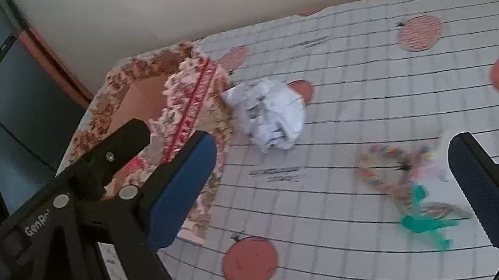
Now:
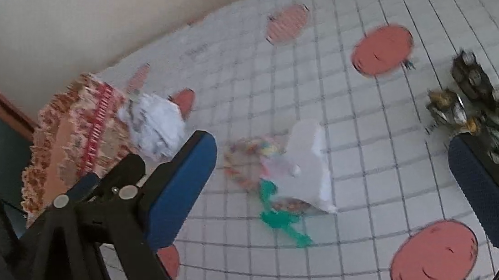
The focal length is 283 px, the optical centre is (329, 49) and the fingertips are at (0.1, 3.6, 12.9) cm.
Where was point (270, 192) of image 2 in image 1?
[420, 196]
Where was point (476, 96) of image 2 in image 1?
out of view
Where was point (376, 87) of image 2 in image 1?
out of view
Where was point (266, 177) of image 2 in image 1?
[416, 181]
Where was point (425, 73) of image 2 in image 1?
out of view
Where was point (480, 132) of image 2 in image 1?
out of view
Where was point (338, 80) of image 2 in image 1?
[477, 95]
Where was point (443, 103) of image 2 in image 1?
out of view
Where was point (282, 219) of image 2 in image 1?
[429, 224]
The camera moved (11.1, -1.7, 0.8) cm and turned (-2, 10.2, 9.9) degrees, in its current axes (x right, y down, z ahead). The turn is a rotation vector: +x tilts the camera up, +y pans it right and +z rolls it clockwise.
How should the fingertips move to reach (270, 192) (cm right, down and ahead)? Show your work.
In image 1: (420, 196)
Lens distortion: too large to triangulate
Estimated depth ≈ 21.8 cm
Right of the camera ≈ -5.0 cm
Down from the camera ≈ 12.3 cm
From the fingertips = (right, down, depth) − fingertips = (-5.0, 12.3, 21.8) − (0.1, 3.6, 12.9) = (-5.1, 8.7, 8.9) cm
Would closing now pinch that exact spot? no
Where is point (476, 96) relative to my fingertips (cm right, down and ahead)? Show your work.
In image 1: out of view, so can't triangulate
Estimated depth ≈ 21.1 cm
Right of the camera ≈ 12.3 cm
Down from the camera ≈ 3.9 cm
From the fingertips = (right, down, depth) − fingertips = (12.3, 3.9, 21.1) − (0.1, 3.6, 12.9) = (12.2, 0.3, 8.2) cm
Would closing now pinch that exact spot? no
